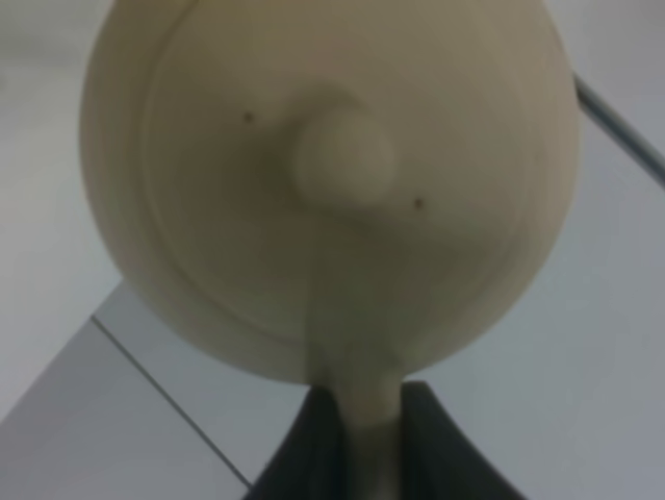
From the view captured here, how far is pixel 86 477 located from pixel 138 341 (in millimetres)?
132

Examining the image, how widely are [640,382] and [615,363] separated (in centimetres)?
2.1

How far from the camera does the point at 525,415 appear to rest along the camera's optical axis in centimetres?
44.7

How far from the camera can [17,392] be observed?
0.472 meters

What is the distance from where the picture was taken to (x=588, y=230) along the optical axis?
0.404 metres

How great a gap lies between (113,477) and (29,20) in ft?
1.468

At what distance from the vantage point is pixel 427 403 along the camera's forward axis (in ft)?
0.361

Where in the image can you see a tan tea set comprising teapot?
(333,177)

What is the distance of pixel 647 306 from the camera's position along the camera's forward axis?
40.9 centimetres

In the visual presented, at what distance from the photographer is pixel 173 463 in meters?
0.535

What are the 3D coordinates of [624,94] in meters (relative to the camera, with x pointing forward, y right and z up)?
(0.351, 0.162, 0.086)

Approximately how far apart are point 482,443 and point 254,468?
192mm

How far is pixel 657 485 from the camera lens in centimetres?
43.6

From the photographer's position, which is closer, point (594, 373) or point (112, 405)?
point (594, 373)

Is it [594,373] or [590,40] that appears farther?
[594,373]

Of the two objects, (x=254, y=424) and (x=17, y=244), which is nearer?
(x=17, y=244)

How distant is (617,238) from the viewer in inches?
15.74

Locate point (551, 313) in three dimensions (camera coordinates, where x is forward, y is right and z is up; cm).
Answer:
(42.5, 14.7, -4.2)
